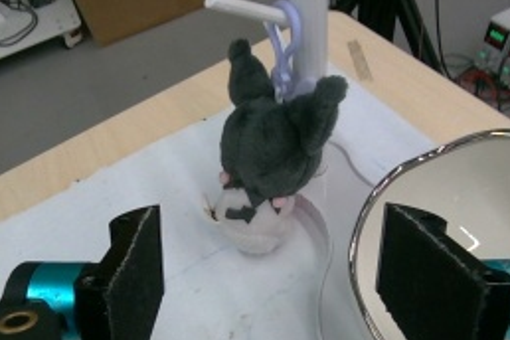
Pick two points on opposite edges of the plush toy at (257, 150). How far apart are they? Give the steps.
Physical size ≈ 6.0 cm
Endpoints: (223, 137), (315, 172)
Apparent size = sqrt((315 - 223)^2 + (172 - 137)^2) = 98 px
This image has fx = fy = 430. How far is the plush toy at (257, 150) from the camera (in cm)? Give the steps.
Distance from the camera = focal length * physical size / apparent size = 430 * 6.0 / 98 = 26.3 cm
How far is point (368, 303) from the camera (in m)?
0.20
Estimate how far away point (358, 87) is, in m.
0.38
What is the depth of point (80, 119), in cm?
146.0
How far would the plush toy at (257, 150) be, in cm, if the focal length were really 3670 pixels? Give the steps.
Distance from the camera = focal length * physical size / apparent size = 3670 * 6.0 / 98 = 224.7 cm
